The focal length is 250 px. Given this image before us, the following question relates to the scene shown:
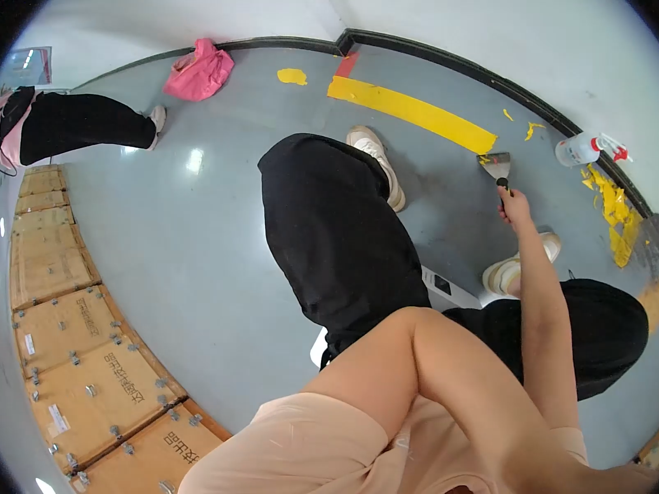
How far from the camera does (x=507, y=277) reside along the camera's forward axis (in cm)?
50.6

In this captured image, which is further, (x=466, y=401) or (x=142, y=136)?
(x=142, y=136)

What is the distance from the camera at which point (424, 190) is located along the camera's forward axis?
2.050ft

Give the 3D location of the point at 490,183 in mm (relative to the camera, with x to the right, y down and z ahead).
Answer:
(422, -175, 555)

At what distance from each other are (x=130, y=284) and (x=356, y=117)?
6.423ft

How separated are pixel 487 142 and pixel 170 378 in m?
2.262

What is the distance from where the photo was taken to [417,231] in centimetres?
64.9

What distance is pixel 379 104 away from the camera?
634mm

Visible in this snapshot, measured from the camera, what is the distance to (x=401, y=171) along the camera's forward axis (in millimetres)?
641

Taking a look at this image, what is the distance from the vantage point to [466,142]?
0.561 m

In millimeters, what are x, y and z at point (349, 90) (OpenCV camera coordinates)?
(55, -476, 660)

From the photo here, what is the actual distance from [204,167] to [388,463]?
3.692 feet

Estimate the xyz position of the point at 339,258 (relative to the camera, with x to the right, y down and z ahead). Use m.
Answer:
(0.011, 0.013, 0.274)

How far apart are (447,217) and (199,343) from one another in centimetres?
137.4

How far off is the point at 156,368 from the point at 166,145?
158.0cm

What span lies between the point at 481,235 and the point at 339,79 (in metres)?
0.619

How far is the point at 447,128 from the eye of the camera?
577mm

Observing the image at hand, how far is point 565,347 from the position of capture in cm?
19.5

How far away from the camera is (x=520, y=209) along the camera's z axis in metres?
0.399
